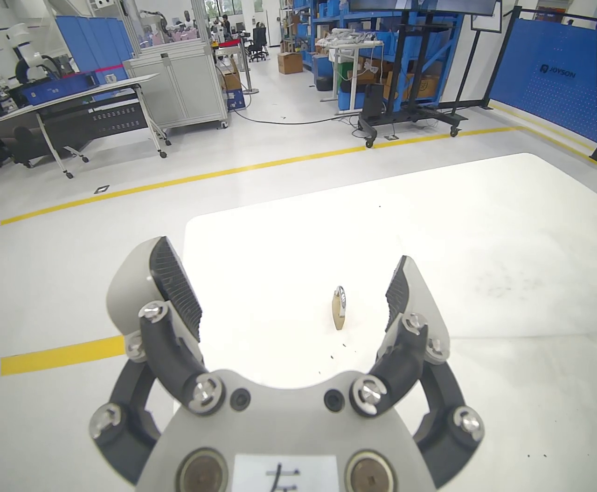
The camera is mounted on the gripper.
Does the silvery curved shackle @ (340, 310) sit beyond the 0.6 m mark from the camera?
(1) Yes
(2) No
2
How far off is point (71, 261) from whoever took this picture?
(1) 1.45 m
(2) 0.66 m
(3) 0.30 m
1
What's the depth of point (419, 70) in this frame?
(1) 0.81 m
(2) 2.14 m
(3) 0.50 m
(4) 1.32 m
2
